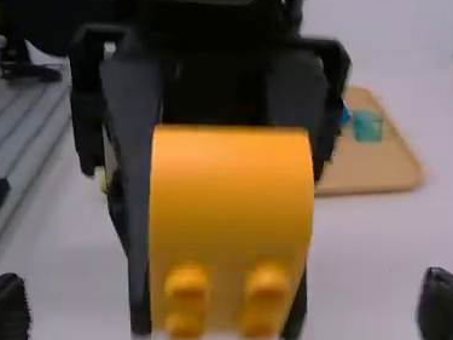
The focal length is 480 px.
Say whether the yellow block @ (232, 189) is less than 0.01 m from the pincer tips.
no

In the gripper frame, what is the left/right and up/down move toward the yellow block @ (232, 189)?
right 0.002 m; up 0.020 m

